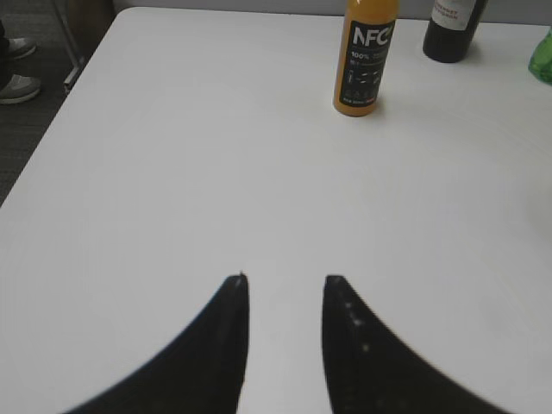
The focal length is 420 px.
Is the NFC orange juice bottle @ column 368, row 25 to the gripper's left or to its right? right
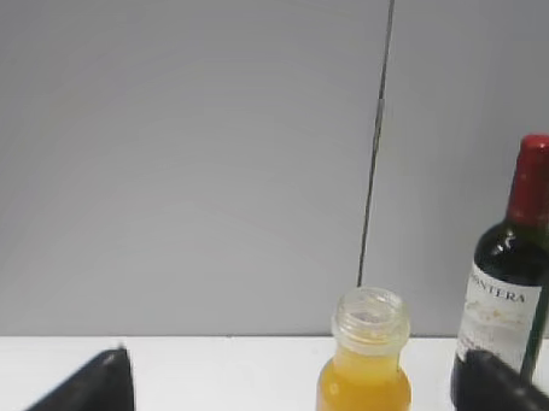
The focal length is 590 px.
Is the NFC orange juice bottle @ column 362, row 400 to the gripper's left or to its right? right
